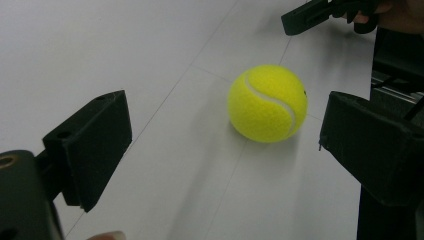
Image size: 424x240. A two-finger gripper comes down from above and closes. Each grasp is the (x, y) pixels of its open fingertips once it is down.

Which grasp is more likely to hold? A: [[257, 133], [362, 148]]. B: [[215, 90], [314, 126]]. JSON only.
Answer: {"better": "B", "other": "finger_hits_object"}

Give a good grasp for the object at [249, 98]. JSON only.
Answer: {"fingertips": [[218, 86], [311, 134]]}

